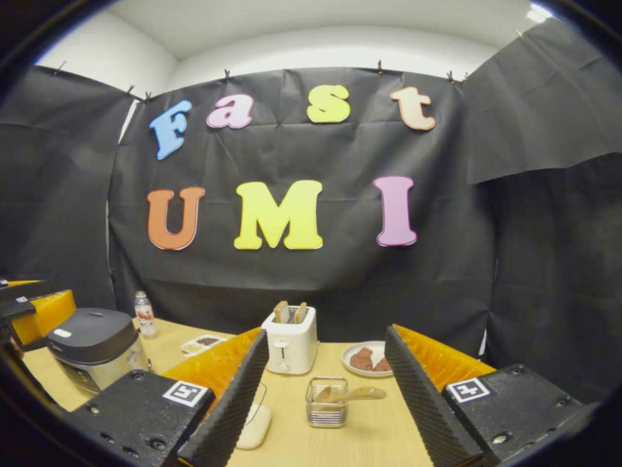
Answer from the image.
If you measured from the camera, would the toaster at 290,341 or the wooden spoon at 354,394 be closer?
the wooden spoon
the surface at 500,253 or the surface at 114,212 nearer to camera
the surface at 500,253
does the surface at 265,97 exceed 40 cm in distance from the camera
yes
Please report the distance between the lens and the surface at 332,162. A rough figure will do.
89 cm
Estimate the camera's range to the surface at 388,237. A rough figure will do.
82 cm
